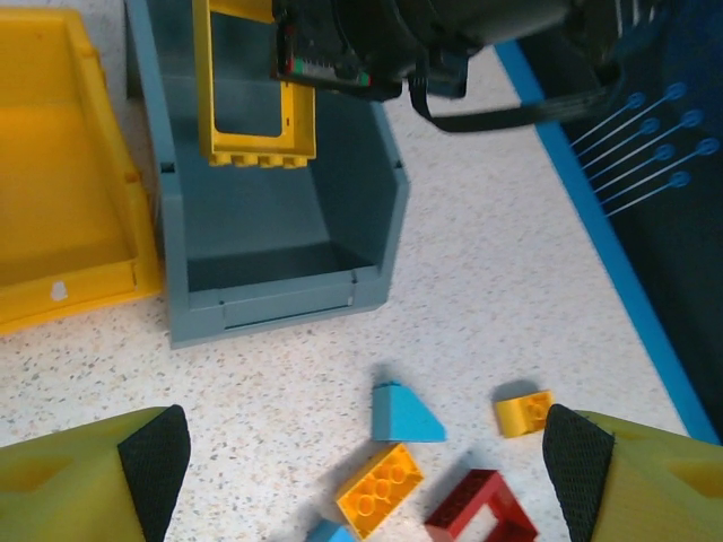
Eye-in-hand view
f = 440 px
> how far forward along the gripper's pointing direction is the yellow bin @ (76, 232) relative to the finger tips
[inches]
About 8.1 inches
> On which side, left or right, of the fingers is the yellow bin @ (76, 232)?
Left
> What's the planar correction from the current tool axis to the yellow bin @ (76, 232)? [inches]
Left: 7.9 inches, down: 1.5 inches
